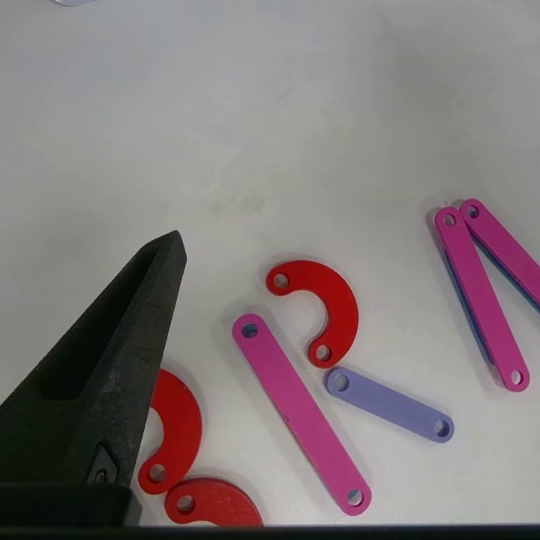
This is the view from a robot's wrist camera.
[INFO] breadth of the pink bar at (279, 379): 2.0 cm
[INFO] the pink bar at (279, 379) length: 13.0 cm
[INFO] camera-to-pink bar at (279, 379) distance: 27.5 cm
